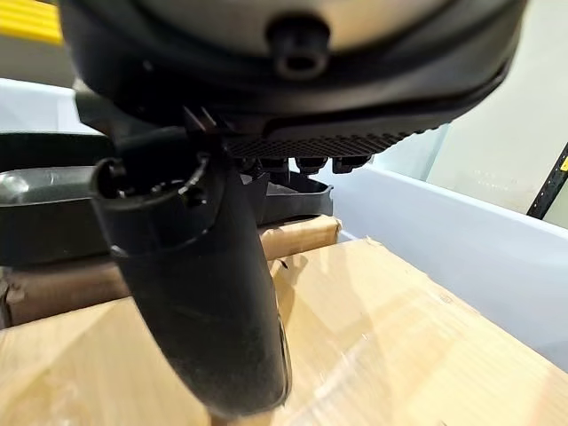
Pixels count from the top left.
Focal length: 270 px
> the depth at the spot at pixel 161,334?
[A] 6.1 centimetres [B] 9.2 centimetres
[A] 6.1 centimetres
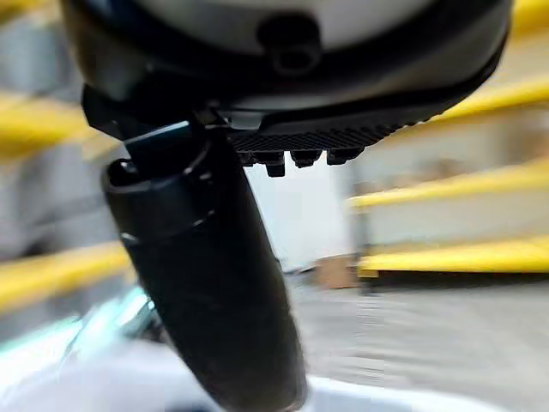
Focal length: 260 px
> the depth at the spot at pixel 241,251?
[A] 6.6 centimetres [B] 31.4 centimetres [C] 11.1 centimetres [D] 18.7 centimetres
[A] 6.6 centimetres
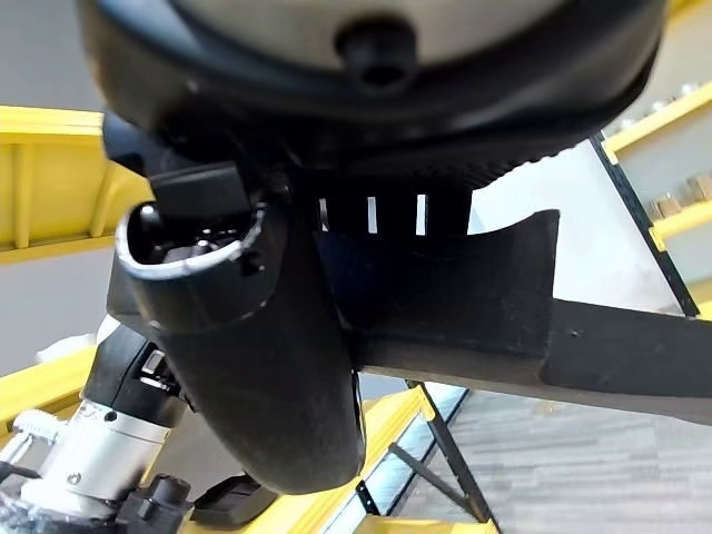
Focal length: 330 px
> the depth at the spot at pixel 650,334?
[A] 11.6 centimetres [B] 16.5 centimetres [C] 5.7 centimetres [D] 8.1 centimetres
[D] 8.1 centimetres
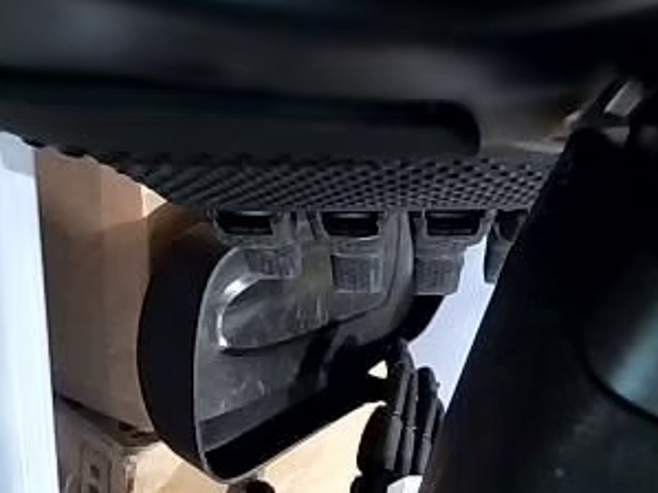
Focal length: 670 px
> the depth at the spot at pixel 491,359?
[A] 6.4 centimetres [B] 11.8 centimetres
[A] 6.4 centimetres
